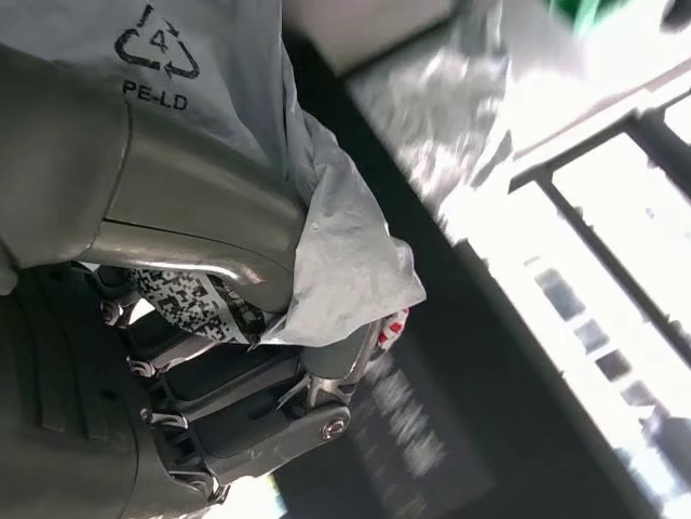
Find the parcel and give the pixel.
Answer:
(337, 249)

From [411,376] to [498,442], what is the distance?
0.051 meters

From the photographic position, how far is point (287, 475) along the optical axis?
9.39 inches

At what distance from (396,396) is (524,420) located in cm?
6.3

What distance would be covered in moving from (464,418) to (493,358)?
35 mm

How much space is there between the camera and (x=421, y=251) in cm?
27.8

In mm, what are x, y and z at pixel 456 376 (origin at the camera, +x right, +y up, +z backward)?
(57, -61, -248)

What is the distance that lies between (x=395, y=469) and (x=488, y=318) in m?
0.093

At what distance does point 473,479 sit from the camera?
0.229 m

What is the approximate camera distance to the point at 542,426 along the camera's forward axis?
236mm

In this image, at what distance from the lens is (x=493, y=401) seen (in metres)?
0.242

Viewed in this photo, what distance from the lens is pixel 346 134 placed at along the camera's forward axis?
1.026ft

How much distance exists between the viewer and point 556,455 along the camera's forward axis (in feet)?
0.754

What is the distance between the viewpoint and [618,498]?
0.221m

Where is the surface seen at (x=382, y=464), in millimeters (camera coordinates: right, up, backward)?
(18, -103, -235)
